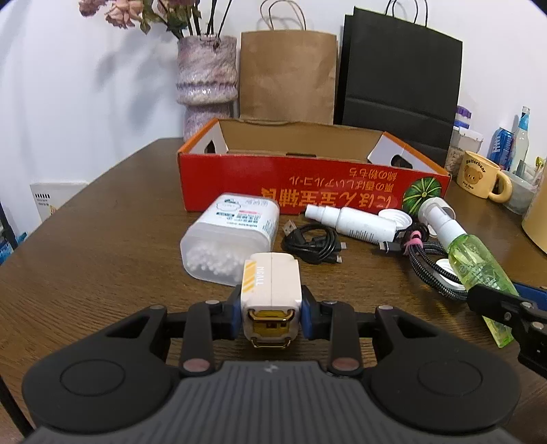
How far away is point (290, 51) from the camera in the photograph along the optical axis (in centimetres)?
43.3

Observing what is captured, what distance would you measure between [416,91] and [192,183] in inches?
18.08

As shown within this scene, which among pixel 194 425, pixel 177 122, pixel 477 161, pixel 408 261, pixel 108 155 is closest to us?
pixel 194 425

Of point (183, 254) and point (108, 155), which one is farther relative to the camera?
point (108, 155)

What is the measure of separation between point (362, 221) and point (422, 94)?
1.231 ft

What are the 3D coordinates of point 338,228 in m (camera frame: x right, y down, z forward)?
(0.067, 0.000, 0.253)

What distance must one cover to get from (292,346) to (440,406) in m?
0.125

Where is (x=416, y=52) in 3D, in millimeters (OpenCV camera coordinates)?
(285, -348, 356)

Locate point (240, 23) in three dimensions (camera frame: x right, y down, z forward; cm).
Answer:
(-7.4, -47.1, 44.5)

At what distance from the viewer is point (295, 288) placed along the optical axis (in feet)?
0.425

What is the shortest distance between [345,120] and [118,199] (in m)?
0.422

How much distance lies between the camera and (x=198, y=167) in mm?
251

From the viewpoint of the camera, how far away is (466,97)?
1.530 feet

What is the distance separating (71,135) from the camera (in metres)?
0.615

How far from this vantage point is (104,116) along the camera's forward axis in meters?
0.584

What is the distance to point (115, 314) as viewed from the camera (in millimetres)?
159

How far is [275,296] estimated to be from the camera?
0.409 ft

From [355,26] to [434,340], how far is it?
1.704 feet

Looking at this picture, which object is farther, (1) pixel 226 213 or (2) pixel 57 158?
(2) pixel 57 158

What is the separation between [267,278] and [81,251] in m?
0.212

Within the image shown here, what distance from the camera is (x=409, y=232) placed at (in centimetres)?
24.1

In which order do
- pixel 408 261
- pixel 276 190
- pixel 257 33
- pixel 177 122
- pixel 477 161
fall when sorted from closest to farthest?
pixel 408 261
pixel 276 190
pixel 477 161
pixel 257 33
pixel 177 122

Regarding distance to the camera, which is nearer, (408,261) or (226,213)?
(226,213)
